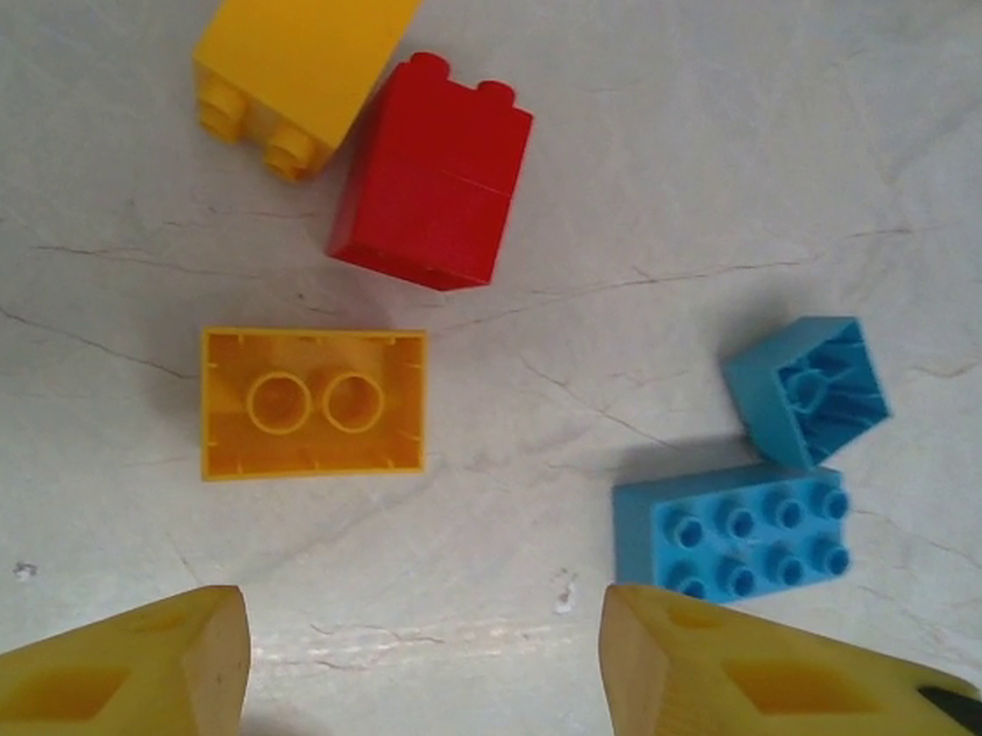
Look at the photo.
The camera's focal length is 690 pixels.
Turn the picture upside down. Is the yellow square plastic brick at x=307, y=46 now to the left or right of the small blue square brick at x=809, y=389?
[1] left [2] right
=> 2
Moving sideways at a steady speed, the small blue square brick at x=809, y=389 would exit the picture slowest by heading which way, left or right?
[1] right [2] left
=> 2
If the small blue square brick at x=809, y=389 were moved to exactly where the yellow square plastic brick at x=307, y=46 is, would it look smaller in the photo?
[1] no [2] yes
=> 1
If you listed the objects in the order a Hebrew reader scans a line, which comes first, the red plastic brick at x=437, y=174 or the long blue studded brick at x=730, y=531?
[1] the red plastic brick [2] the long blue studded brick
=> 2
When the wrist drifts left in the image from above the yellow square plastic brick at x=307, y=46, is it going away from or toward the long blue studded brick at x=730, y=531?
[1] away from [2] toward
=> 1
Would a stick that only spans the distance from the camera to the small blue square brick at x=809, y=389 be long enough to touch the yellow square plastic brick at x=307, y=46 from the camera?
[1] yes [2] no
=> 1
